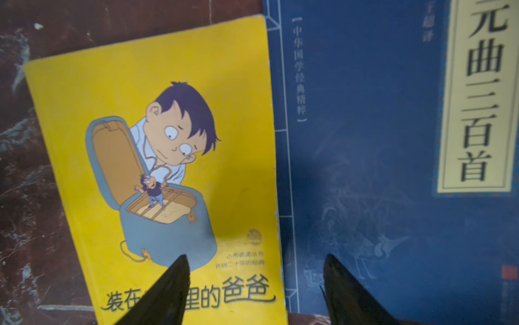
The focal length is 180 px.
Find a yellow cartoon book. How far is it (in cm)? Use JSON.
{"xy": [154, 111], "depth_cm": 10.5}
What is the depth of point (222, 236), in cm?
11.4
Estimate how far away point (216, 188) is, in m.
0.11
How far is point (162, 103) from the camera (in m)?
0.10
